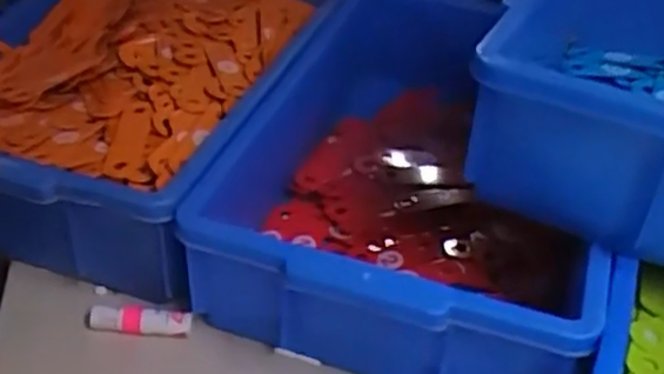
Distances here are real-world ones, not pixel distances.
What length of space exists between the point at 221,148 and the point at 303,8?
0.282 m

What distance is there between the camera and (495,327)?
0.423 meters

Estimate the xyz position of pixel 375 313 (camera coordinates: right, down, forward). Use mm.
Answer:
(23, 68, 434)

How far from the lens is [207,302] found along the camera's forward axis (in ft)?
1.660

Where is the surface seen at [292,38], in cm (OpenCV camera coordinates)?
(-3.3, -12.0, 65.1)

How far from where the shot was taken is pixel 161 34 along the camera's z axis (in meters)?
0.707

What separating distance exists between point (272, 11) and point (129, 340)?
34.8 cm

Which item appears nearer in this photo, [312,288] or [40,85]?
[312,288]

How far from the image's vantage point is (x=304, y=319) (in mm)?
469

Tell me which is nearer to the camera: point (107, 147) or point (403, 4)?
point (107, 147)

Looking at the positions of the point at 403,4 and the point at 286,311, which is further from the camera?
the point at 403,4

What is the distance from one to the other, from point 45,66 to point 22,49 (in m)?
0.029

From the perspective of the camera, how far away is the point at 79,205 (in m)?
0.485

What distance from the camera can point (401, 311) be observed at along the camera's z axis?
426mm

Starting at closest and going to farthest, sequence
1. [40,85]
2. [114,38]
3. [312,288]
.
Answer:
[312,288] → [40,85] → [114,38]

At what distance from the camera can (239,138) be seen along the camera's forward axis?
1.757ft

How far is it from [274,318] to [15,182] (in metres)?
0.180

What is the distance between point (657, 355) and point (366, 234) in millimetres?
222

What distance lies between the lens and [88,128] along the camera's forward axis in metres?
0.594

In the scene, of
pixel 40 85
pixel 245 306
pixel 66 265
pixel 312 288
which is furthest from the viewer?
pixel 40 85

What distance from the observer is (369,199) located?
620 mm

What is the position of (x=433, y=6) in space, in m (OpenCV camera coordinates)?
(0.092, -0.165, 0.744)

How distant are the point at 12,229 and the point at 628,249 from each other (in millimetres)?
390
